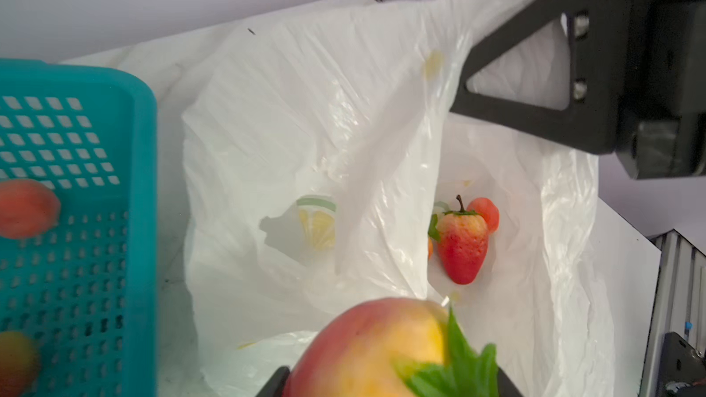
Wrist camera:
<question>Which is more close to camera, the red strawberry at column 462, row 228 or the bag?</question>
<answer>bag</answer>
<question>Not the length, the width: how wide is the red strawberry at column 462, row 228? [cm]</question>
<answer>6.2</answer>
